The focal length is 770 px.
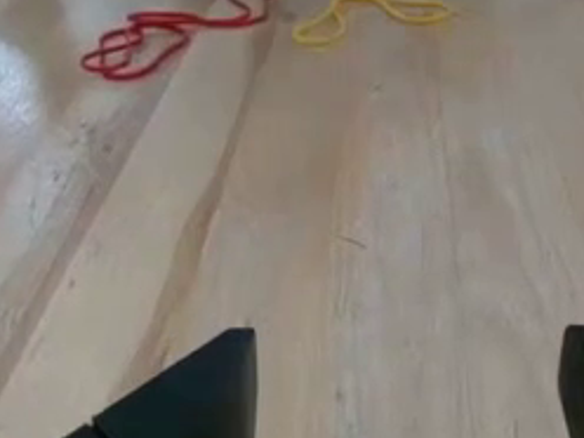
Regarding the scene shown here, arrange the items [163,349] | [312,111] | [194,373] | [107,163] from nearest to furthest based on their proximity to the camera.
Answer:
[194,373], [163,349], [107,163], [312,111]

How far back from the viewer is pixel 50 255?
0.295 meters

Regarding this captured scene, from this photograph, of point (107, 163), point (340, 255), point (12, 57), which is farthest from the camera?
point (12, 57)

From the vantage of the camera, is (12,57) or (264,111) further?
(12,57)

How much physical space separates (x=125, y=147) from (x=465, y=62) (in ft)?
0.609

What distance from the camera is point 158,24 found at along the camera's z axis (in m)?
0.482

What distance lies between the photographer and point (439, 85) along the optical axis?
0.391 meters

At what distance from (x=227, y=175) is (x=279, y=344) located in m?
0.108

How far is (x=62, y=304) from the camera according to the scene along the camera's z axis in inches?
10.65

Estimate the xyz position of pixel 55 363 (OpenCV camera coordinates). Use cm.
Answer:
(-7.4, 4.6, 24.7)

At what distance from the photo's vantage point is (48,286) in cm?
27.8

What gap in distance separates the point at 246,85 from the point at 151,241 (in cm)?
13.6

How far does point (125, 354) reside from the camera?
0.248 meters

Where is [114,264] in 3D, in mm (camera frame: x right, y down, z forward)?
(-65, 17, 286)

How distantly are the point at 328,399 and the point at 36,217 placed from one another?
6.04 inches

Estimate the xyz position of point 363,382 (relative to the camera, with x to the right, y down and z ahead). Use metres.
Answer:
(0.022, 0.049, 0.230)

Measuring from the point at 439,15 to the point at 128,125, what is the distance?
0.684 ft

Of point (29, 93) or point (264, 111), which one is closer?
point (264, 111)

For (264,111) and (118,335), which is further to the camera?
(264,111)

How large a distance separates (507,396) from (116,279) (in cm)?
14.2

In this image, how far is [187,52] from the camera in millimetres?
445

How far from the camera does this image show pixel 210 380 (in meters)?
0.087

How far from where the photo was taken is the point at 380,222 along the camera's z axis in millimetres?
298
